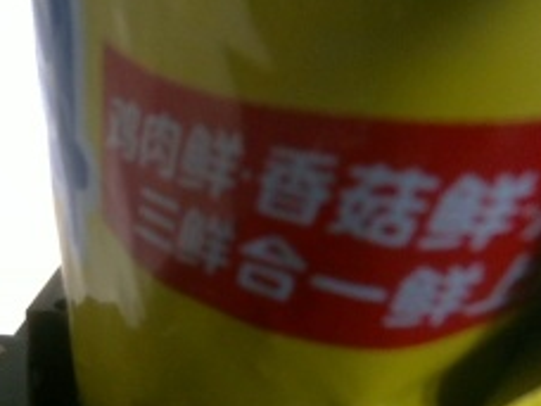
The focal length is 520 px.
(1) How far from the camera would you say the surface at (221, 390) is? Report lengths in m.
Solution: 0.05 m
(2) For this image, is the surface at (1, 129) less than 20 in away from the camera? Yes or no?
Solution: yes
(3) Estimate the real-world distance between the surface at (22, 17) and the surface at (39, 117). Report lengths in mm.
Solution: 60 mm
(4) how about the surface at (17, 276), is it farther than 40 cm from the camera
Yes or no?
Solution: no
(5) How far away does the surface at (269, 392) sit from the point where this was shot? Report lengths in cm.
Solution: 5 cm
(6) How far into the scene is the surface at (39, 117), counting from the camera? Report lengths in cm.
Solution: 31 cm
